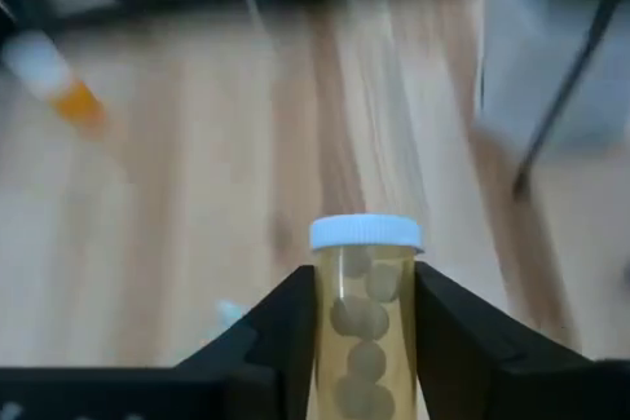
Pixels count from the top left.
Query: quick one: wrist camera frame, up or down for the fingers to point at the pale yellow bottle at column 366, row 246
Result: up
